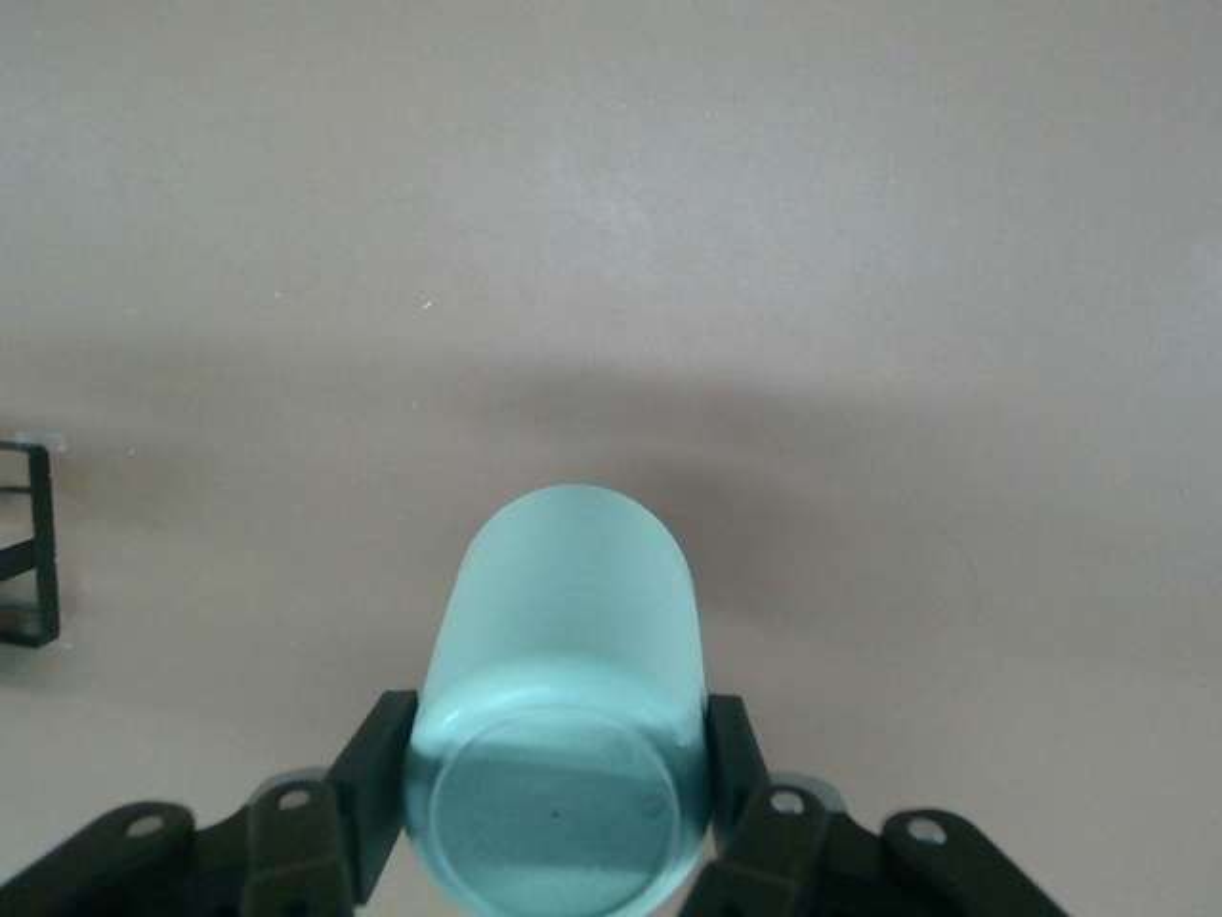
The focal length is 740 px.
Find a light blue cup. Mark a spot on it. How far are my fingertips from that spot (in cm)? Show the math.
Where the fingertips would meet: pixel (567, 730), depth ≈ 16.4 cm
Light blue cup: pixel (558, 788), depth ≈ 12.9 cm
Forward = object depth − fingertip depth = 12.9 − 16.4 = -3.5 cm
Right of the fingertips ≈ 0.1 cm
Down from the fingertips ≈ -0.3 cm
Straight-line distance = √(forward² + right² + down²) = √((-3.5)² + 0.1² + (-0.3)²) = 3.5 cm
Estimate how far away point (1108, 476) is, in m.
0.409
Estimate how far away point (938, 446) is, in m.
0.412
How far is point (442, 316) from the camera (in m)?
0.417
